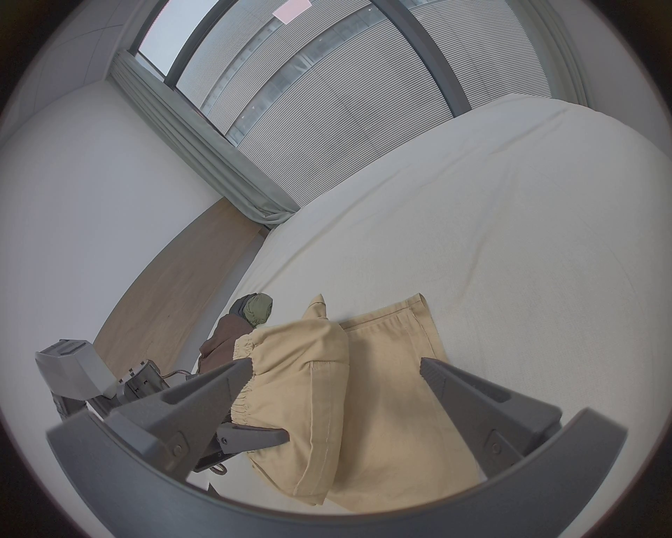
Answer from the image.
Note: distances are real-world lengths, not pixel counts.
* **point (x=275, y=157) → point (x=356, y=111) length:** 62.8 centimetres
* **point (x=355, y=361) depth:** 25.2 centimetres
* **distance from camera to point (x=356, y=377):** 23.5 centimetres
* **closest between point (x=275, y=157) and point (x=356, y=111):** Point (x=356, y=111)
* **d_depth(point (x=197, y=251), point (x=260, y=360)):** 77.8 centimetres
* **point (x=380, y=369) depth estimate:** 22.4 centimetres
